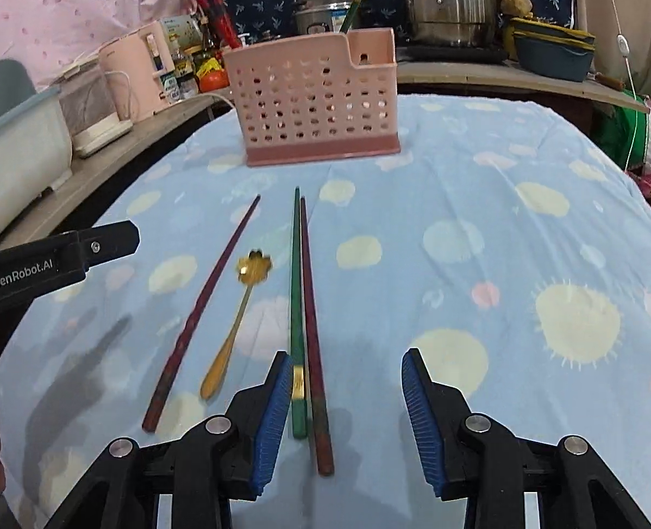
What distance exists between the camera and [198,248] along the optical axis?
11.17 inches

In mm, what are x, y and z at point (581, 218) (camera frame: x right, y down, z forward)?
(220, -42, 229)

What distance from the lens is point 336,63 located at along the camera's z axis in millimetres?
302

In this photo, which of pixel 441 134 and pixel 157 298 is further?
pixel 441 134

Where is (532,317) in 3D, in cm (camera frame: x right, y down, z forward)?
(12.4, 3.1, 17.3)

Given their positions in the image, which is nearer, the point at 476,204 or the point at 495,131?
the point at 476,204

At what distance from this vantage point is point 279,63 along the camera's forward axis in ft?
0.999

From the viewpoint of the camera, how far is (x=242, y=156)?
42.3 centimetres

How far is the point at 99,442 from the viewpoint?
0.153m

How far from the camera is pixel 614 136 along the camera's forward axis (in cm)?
62.7

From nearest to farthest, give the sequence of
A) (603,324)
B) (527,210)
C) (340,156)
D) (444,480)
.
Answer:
(444,480)
(603,324)
(527,210)
(340,156)

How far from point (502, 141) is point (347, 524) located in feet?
1.380

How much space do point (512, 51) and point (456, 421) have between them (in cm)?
110.6

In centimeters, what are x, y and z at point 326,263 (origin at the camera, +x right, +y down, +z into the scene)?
(0.1, -0.1, 24.0)

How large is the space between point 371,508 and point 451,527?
37mm

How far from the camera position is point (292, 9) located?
3.417 ft

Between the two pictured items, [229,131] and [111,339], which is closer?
[111,339]

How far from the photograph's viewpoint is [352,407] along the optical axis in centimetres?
15.7

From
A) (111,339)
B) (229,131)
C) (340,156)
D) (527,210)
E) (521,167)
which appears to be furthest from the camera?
(229,131)

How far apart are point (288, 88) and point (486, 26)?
75.0cm

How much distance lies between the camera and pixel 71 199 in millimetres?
376

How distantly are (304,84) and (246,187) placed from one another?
12.7 centimetres
